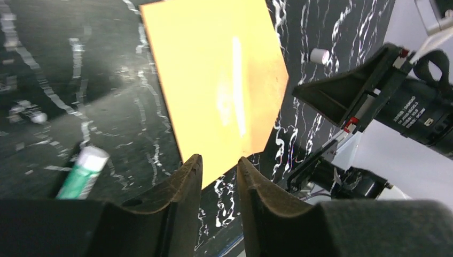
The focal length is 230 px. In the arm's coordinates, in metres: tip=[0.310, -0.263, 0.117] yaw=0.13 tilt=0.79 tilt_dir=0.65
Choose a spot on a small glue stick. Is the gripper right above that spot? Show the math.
Small glue stick: at (93, 156)
Going straight down, the gripper lands at: (149, 110)
Error right in the image ≈ -0.057 m
Error up in the image ≈ -0.019 m
Image right, in the arm's axes = (cos(yaw), sin(yaw)) = (cos(0.13), sin(0.13)) = (0.992, 0.130)
Image up, in the arm's axes = (-sin(yaw), cos(yaw)) = (-0.130, 0.992)
Move = error right × image right + error up × image up = -0.057 × (0.992, 0.130) + (-0.019) × (-0.130, 0.992) = (-0.054, -0.026) m
Target = tip + move = (0.310, -0.263) + (-0.054, -0.026) = (0.256, -0.289) m
Distance to move = √((-0.054)² + (-0.026)²) = 0.060 m
Lined up (within 0.02 m)? 0.060 ≥ 0.02, so no
